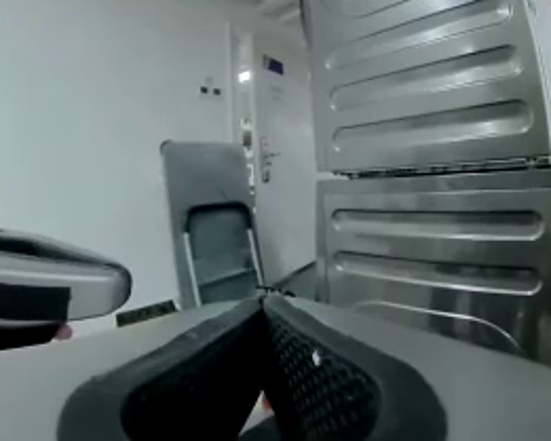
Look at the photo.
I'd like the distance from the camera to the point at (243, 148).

2215 millimeters

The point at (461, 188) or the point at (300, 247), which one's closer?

the point at (461, 188)

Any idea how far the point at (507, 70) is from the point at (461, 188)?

213 millimeters

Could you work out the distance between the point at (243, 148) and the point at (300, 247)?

1009 millimeters

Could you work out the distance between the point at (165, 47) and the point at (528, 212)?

2097 millimeters

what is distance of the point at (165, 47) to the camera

1804 millimeters

